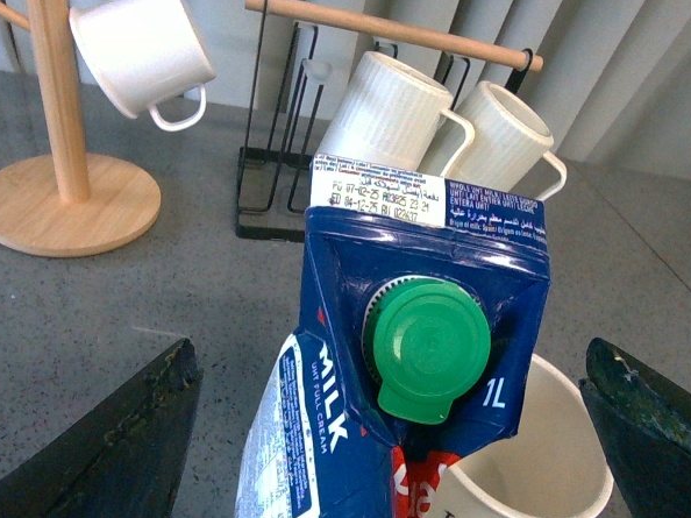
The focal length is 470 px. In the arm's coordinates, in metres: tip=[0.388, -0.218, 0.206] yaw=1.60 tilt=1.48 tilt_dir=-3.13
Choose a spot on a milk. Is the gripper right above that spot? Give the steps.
Milk: at (424, 264)
Going straight down, the gripper lands at: (378, 353)
Error right in the image ≈ 0.009 m
Error up in the image ≈ 0.019 m
Image right, in the arm's axes = (cos(yaw), sin(yaw)) = (cos(1.60), sin(1.60)) = (-0.029, 1.000)
Image up, in the arm's axes = (-sin(yaw), cos(yaw)) = (-1.000, -0.029)
Move = error right · image right + error up · image up = 0.009 · (-0.029, 1.000) + 0.019 · (-1.000, -0.029) = (-0.019, 0.008) m
New position = tip + move = (0.388, -0.218) + (-0.019, 0.008) = (0.369, -0.210) m
Length of the move = √((-0.019)² + 0.008²) = 0.021 m
Lined up (within 0.02 m)? 0.021 ≥ 0.02, so no
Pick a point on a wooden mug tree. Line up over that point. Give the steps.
Wooden mug tree: at (63, 135)
Going straight down, the gripper lands at: (378, 353)
Error right in the image ≈ -0.186 m
Error up in the image ≈ 0.239 m
Image right, in the arm's axes = (cos(yaw), sin(yaw)) = (cos(1.60), sin(1.60)) = (-0.029, 1.000)
Image up, in the arm's axes = (-sin(yaw), cos(yaw)) = (-1.000, -0.029)
Move = error right · image right + error up · image up = -0.186 · (-0.029, 1.000) + 0.239 · (-1.000, -0.029) = (-0.234, -0.193) m
New position = tip + move = (0.388, -0.218) + (-0.234, -0.193) = (0.154, -0.411) m
Length of the move = √((-0.234)² + (-0.193)²) = 0.303 m
Lined up already (within 0.02 m)? 0.303 ≥ 0.02, so no
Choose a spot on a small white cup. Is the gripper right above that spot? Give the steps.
Small white cup: at (143, 50)
Going straight down, the gripper lands at: (378, 353)
Error right in the image ≈ -0.131 m
Error up in the image ≈ 0.234 m
Image right, in the arm's axes = (cos(yaw), sin(yaw)) = (cos(1.60), sin(1.60)) = (-0.029, 1.000)
Image up, in the arm's axes = (-sin(yaw), cos(yaw)) = (-1.000, -0.029)
Move = error right · image right + error up · image up = -0.131 · (-0.029, 1.000) + 0.234 · (-1.000, -0.029) = (-0.230, -0.138) m
New position = tip + move = (0.388, -0.218) + (-0.230, -0.138) = (0.158, -0.356) m
Length of the move = √((-0.230)² + (-0.138)²) = 0.268 m
Lined up (within 0.02 m)? 0.268 ≥ 0.02, so no
